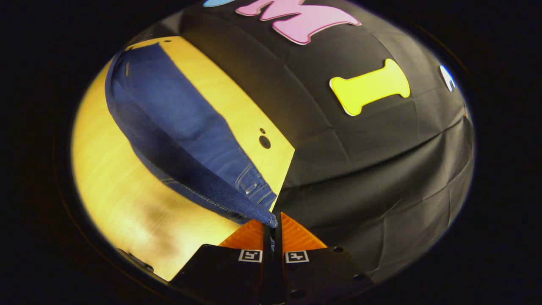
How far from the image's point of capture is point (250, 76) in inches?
17.34

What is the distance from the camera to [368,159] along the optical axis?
49.0cm

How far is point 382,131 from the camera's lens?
38.1 cm

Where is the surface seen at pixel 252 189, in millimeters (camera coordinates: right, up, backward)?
(-48, -95, -328)

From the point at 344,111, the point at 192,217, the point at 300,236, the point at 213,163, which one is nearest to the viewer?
the point at 300,236

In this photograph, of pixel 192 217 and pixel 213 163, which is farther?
pixel 213 163

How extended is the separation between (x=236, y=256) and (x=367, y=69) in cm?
53.2

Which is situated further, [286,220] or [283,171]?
[283,171]

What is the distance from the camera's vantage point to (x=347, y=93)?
351mm

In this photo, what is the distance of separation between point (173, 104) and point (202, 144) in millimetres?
148

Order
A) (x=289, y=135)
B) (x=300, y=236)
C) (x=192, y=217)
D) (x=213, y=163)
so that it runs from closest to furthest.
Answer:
1. (x=300, y=236)
2. (x=192, y=217)
3. (x=213, y=163)
4. (x=289, y=135)

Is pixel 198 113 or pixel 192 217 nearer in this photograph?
pixel 192 217

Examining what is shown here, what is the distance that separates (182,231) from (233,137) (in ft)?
0.971

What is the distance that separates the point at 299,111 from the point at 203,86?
0.368 m

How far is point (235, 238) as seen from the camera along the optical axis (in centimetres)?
8.2

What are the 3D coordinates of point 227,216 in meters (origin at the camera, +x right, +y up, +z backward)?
(-0.090, -0.139, -0.239)

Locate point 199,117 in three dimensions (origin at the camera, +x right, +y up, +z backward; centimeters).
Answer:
(-18.1, 10.7, -29.3)

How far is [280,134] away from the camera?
1.939 feet

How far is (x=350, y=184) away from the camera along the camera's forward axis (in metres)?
0.538

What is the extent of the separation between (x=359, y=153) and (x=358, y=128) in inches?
5.47

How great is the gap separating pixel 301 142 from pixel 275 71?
1.151 feet

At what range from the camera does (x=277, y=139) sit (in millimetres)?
554

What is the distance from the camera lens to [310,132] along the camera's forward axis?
52.7cm
